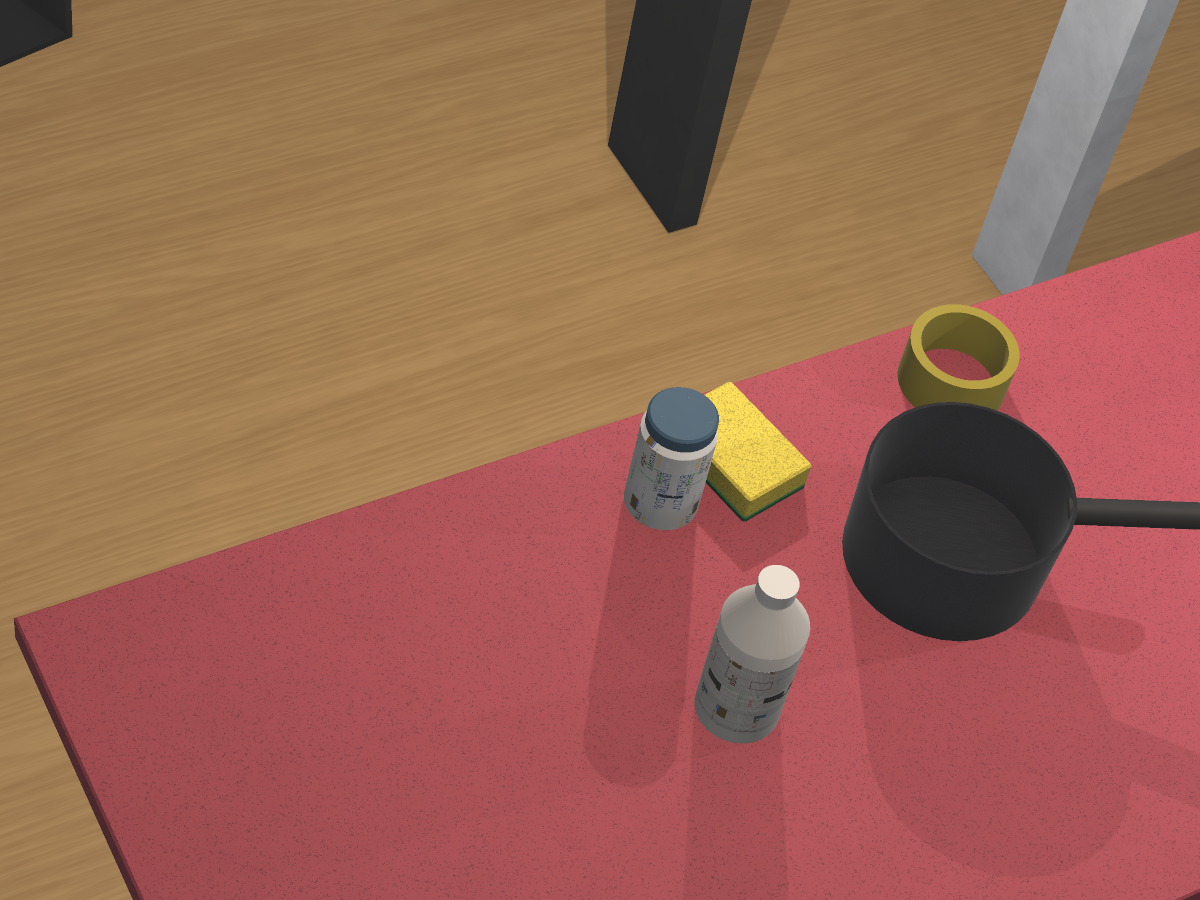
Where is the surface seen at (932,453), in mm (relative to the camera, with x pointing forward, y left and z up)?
(2042, -273, -3)

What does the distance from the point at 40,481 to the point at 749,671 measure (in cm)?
152.5

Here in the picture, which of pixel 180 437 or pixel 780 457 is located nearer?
pixel 780 457

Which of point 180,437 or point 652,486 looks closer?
point 652,486

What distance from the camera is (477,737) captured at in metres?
1.853

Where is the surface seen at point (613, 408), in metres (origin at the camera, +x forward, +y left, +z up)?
(3.297, -0.018, 0.055)

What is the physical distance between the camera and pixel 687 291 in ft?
11.309

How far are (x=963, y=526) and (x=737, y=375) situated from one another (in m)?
1.341

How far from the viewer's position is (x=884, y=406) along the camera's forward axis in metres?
2.112

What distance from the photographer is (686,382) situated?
10.969ft

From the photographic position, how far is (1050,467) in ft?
6.523

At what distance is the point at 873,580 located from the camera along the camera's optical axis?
1.960 m

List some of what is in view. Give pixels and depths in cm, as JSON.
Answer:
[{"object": "bottle", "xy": [753, 658], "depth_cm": 179.4}, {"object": "jar", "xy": [671, 458], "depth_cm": 191.9}]

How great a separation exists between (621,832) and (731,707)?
12.4 centimetres

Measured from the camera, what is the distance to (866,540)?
6.391ft

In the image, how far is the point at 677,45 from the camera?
331.6cm

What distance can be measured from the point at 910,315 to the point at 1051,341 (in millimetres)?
1295

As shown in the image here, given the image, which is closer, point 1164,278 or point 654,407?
point 654,407
